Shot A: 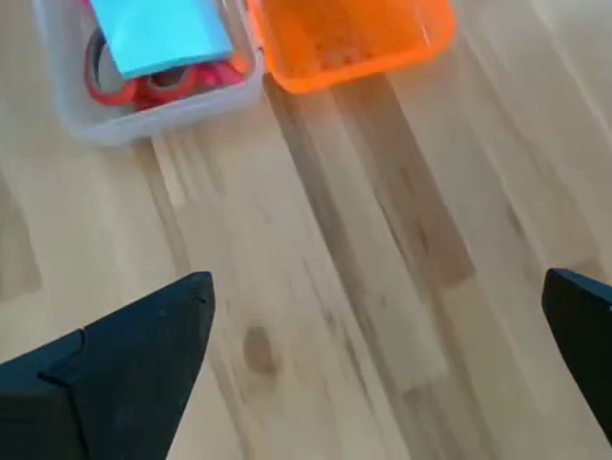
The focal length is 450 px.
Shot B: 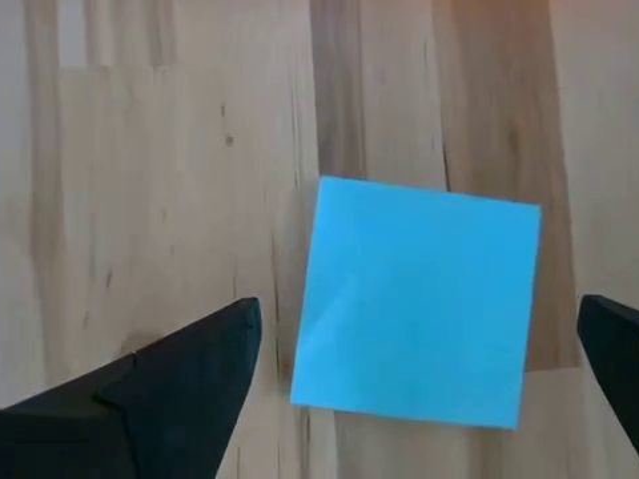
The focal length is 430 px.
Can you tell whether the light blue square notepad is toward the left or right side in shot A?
Left.

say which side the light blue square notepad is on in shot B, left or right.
Right.

